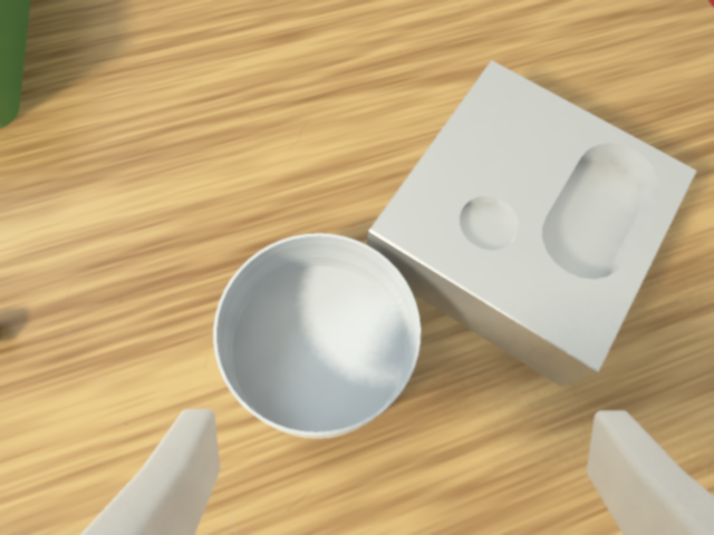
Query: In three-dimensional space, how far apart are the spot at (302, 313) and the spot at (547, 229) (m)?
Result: 0.12
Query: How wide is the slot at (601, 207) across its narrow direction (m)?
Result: 0.04
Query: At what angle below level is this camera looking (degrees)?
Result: 69
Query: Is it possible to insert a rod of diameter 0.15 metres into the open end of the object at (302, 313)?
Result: nope
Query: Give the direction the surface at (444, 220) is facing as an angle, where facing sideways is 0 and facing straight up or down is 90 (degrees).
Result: 90
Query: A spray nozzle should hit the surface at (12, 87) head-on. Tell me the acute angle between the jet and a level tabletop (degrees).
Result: 0
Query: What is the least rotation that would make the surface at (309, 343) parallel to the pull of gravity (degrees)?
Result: 90
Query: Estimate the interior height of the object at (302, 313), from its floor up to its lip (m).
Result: 0.03
